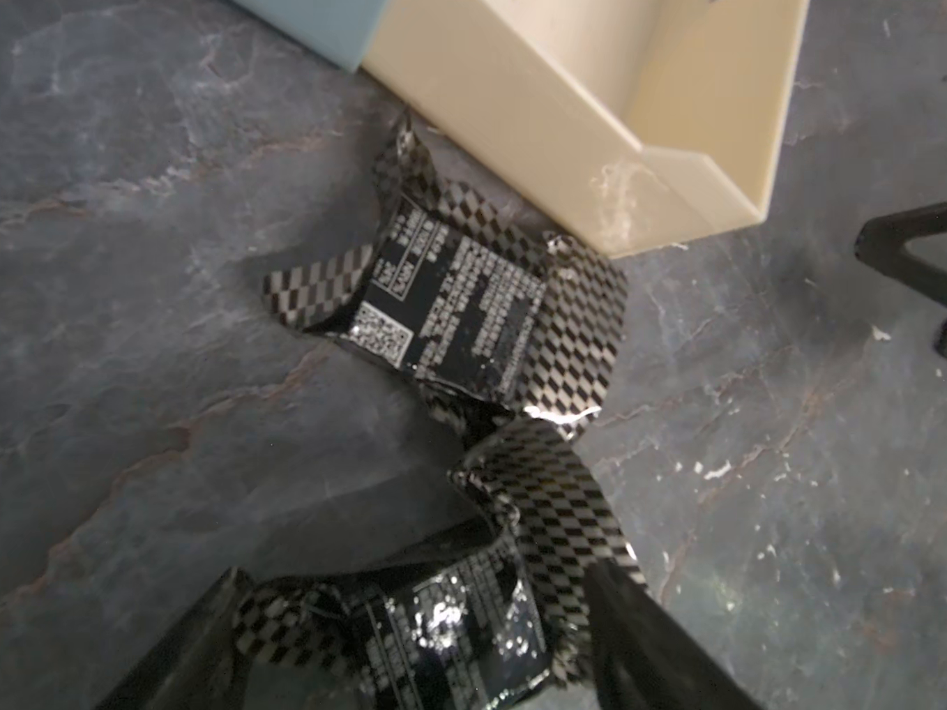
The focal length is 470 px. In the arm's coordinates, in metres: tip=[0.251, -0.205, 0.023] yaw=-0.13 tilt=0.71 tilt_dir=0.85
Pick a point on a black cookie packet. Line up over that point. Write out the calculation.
Black cookie packet: at (443, 635)
Spot straight below the gripper: (420, 584)
Error right in the picture ≈ 0.003 m
Error up in the picture ≈ -0.007 m
Picture right, in the arm's axes = (cos(yaw), sin(yaw)) = (cos(-0.13), sin(-0.13)) = (0.992, -0.130)
Picture up, in the arm's axes = (-sin(yaw), cos(yaw)) = (0.130, 0.992)
Move = error right * picture right + error up * picture up = 0.003 * (0.992, -0.130) + (-0.007) * (0.130, 0.992) = (0.002, -0.007) m
New position = tip + move = (0.251, -0.205) + (0.002, -0.007) = (0.253, -0.212) m
Distance to move = sqrt(0.002^2 + (-0.007)^2) = 0.007 m
Lined up before moving (within 0.02 m)? 0.007 < 0.02, so yes
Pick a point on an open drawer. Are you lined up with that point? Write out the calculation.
Open drawer: at (494, 107)
Spot straight below the gripper: (420, 584)
Error right in the picture ≈ 0.014 m
Error up in the picture ≈ 0.094 m
Picture right, in the arm's axes = (cos(yaw), sin(yaw)) = (cos(-0.13), sin(-0.13)) = (0.992, -0.130)
Picture up, in the arm's axes = (-sin(yaw), cos(yaw)) = (0.130, 0.992)
Move = error right * picture right + error up * picture up = 0.014 * (0.992, -0.130) + 0.094 * (0.130, 0.992) = (0.026, 0.091) m
New position = tip + move = (0.251, -0.205) + (0.026, 0.091) = (0.277, -0.114) m
Distance to move = sqrt(0.026^2 + 0.091^2) = 0.095 m
Lined up (within 0.02 m)? 0.095 >= 0.02, so no
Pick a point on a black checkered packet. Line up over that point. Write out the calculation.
Black checkered packet: at (450, 316)
Spot straight below the gripper: (420, 584)
Error right in the picture ≈ 0.007 m
Error up in the picture ≈ 0.051 m
Picture right, in the arm's axes = (cos(yaw), sin(yaw)) = (cos(-0.13), sin(-0.13)) = (0.992, -0.130)
Picture up, in the arm's axes = (-sin(yaw), cos(yaw)) = (0.130, 0.992)
Move = error right * picture right + error up * picture up = 0.007 * (0.992, -0.130) + 0.051 * (0.130, 0.992) = (0.014, 0.050) m
New position = tip + move = (0.251, -0.205) + (0.014, 0.050) = (0.265, -0.155) m
Distance to move = sqrt(0.014^2 + 0.050^2) = 0.052 m
Lined up before moving (within 0.02 m)? 0.052 >= 0.02, so no
